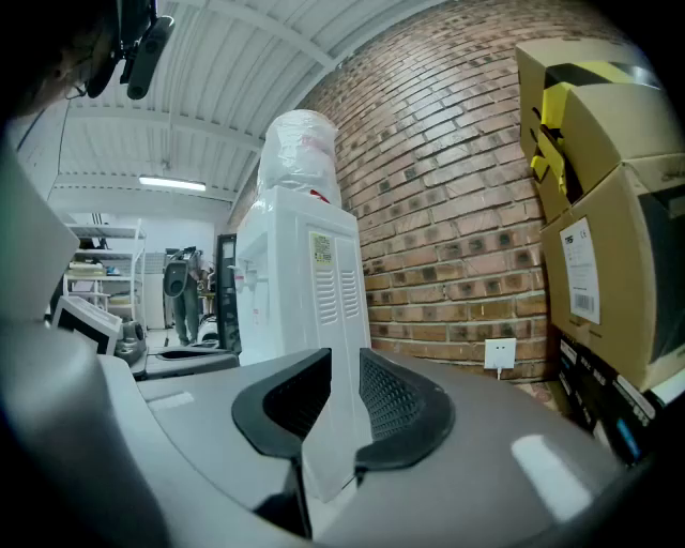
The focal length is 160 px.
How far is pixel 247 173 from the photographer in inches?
93.96

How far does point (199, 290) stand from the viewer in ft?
6.027

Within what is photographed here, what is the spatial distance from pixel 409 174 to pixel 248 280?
60.2 centimetres

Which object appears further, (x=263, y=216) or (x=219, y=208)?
(x=219, y=208)

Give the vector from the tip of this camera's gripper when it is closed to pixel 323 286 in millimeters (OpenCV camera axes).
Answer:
(-39, -15, 249)

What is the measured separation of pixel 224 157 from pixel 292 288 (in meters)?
3.428

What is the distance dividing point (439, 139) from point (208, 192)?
13.757 feet

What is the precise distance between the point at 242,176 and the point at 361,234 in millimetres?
3448

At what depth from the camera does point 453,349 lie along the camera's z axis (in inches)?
16.04

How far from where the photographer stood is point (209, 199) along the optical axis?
2.963m

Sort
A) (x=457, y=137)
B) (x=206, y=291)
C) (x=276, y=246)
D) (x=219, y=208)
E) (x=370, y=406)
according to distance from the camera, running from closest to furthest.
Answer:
1. (x=370, y=406)
2. (x=276, y=246)
3. (x=457, y=137)
4. (x=206, y=291)
5. (x=219, y=208)

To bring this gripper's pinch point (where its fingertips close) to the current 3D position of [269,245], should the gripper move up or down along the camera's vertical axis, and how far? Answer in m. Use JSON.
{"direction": "up", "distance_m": 0.098}

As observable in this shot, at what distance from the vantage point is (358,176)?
67.3 cm

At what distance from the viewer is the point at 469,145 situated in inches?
14.22

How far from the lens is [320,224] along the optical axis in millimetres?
377

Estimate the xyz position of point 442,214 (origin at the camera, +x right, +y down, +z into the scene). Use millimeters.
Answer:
(303, -169, 442)

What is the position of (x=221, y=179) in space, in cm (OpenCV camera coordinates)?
(-255.0, -185.4, 259.2)

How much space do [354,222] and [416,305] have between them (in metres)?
0.338

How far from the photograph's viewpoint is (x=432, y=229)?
46.5 centimetres

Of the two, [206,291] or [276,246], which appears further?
[206,291]

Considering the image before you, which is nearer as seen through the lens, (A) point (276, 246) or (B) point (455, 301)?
(A) point (276, 246)

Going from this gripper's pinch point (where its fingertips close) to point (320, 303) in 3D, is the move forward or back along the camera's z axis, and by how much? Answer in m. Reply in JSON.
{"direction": "forward", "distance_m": 0.233}

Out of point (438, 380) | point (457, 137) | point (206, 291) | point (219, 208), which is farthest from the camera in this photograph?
point (219, 208)

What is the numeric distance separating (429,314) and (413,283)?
0.113 metres

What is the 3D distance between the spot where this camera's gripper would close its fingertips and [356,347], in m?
0.337

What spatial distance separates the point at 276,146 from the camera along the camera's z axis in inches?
16.19

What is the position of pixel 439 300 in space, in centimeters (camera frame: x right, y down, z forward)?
(29.1, 9.6, 45.0)
